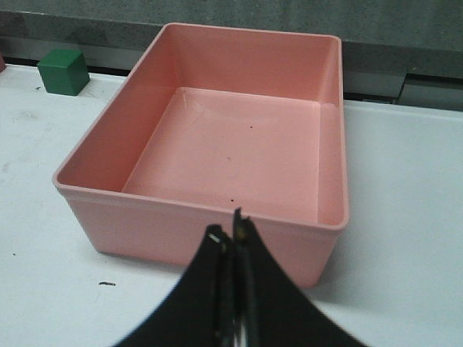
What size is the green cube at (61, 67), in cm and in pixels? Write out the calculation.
True span ≈ 7.2 cm
Edge pixels: (56, 48), (70, 95)
Span in pixels = √((70 − 56)² + (95 − 48)²) = 49 px
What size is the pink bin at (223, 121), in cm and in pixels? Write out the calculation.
True span ≈ 23.7 cm
Edge pixels: (80, 141), (344, 163)
Span in pixels = √((344 − 80)² + (163 − 141)²) = 265 px
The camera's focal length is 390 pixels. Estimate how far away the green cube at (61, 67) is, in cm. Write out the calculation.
Depth = focal length × true span / span in pixels = 390 × 7.2 / 49 = 57.3 cm
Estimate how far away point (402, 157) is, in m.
0.490
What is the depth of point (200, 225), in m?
0.321
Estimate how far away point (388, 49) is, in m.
0.522
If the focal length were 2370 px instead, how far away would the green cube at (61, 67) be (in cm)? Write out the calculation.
Depth = focal length × true span / span in pixels = 2370 × 7.2 / 49 = 348.2 cm
